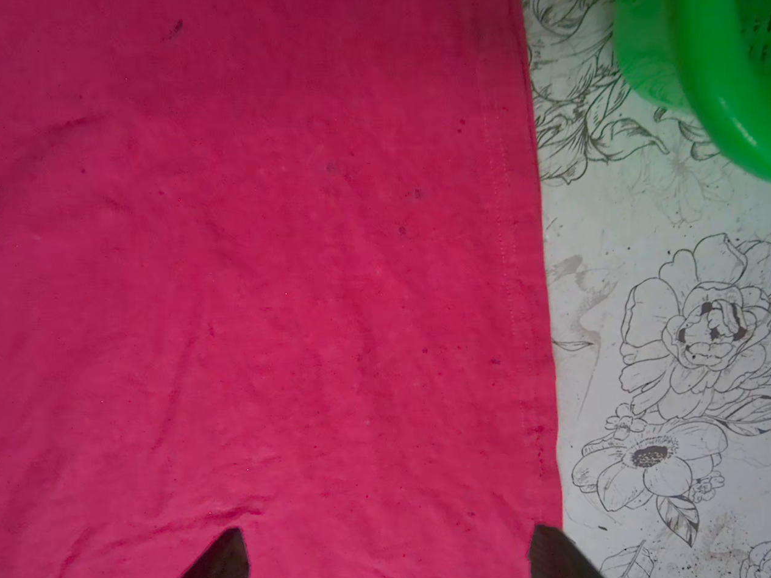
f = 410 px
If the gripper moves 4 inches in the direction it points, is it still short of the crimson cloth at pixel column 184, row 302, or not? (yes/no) yes
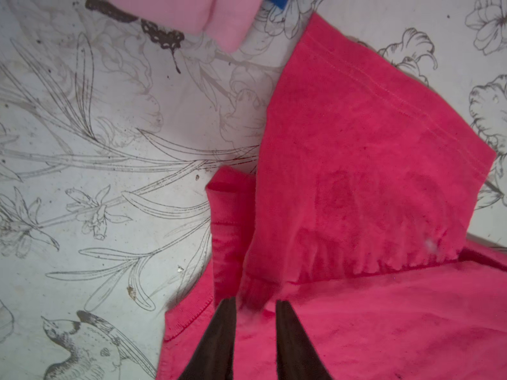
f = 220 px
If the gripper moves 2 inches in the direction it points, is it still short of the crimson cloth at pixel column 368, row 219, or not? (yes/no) yes
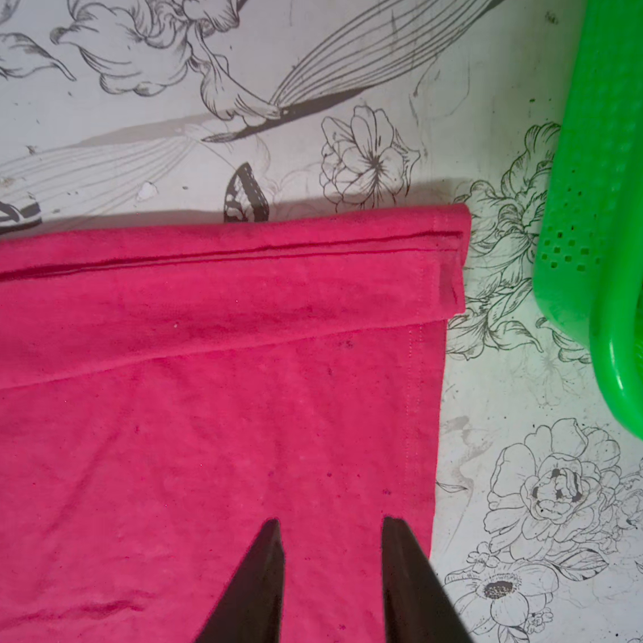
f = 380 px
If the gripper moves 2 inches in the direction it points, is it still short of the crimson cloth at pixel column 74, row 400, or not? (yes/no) yes
